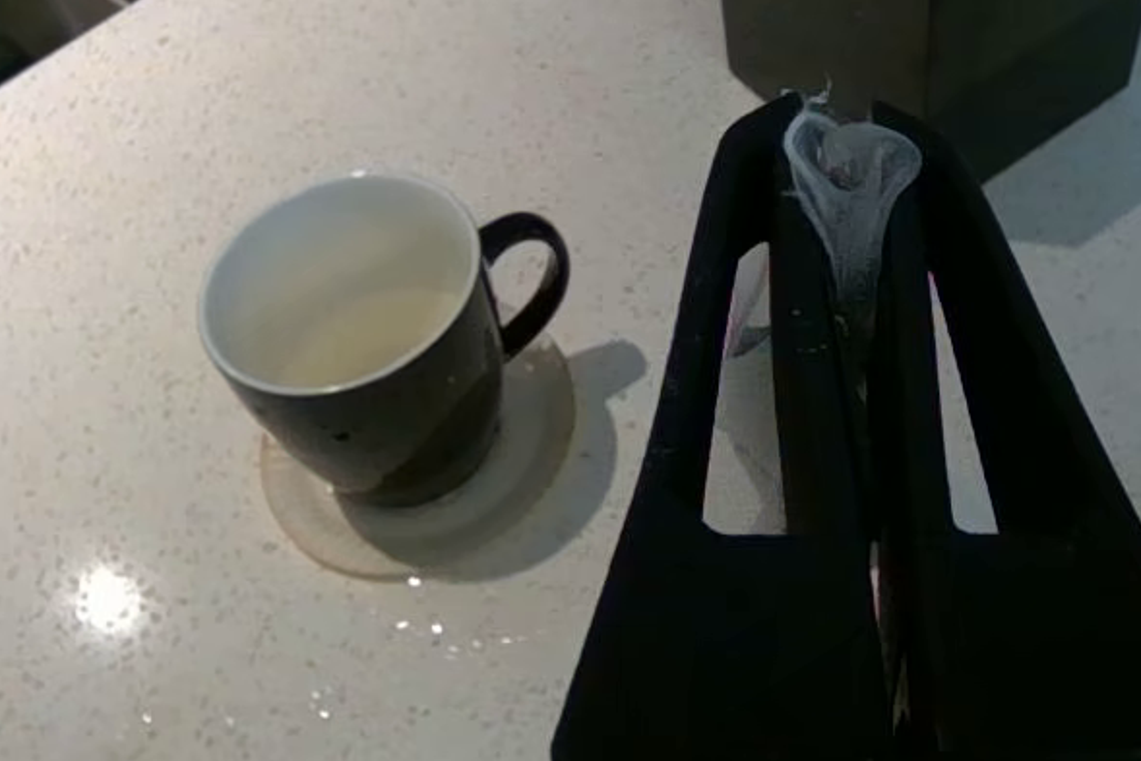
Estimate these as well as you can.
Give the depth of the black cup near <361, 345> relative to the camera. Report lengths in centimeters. The camera is 41.4 cm from the black cup near <361, 345>.
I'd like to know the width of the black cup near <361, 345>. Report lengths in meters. About 0.100 m.
